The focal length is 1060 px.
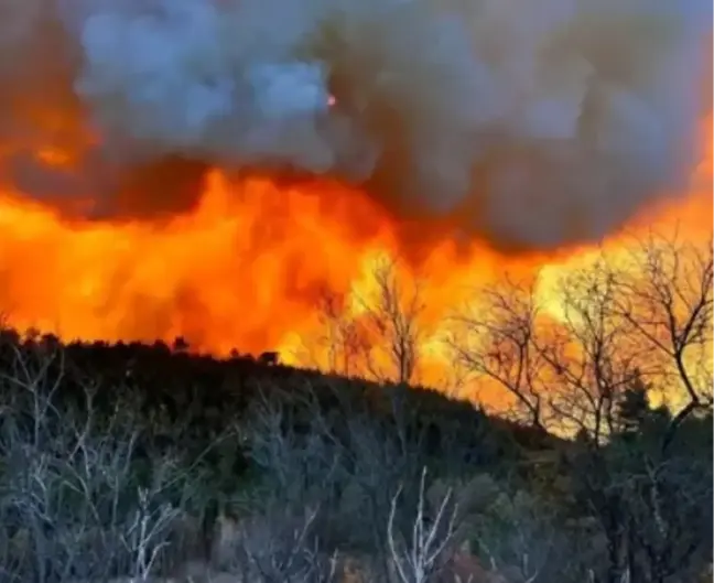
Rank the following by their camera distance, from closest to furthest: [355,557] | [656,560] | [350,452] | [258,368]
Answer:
[656,560] < [355,557] < [350,452] < [258,368]

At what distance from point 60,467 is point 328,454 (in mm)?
9081

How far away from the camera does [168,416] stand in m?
32.2

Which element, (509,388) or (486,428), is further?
(486,428)

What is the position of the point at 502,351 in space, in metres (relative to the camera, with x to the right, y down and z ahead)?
(3.35, 1.36, 24.41)

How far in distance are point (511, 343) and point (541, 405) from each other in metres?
1.82

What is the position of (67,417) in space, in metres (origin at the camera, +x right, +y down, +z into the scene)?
(-6.86, 2.98, 25.25)

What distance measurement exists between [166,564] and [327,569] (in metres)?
4.60

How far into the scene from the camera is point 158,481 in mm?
19578

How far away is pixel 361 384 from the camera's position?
105 feet

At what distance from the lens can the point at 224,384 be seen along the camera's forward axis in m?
37.8

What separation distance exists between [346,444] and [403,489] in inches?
198

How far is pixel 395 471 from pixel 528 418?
4647mm

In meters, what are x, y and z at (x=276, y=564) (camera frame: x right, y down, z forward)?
(-1.22, 4.13, 16.06)

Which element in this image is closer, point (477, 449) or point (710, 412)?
point (710, 412)

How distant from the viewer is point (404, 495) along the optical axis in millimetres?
25516

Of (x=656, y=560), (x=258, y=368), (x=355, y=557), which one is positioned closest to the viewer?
(x=656, y=560)

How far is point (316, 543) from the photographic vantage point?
1778 centimetres

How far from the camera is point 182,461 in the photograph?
3002cm

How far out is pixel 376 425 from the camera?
29719 millimetres

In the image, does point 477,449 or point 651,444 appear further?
point 477,449

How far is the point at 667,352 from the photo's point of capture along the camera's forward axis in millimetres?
20812

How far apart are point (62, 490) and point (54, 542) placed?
319 cm
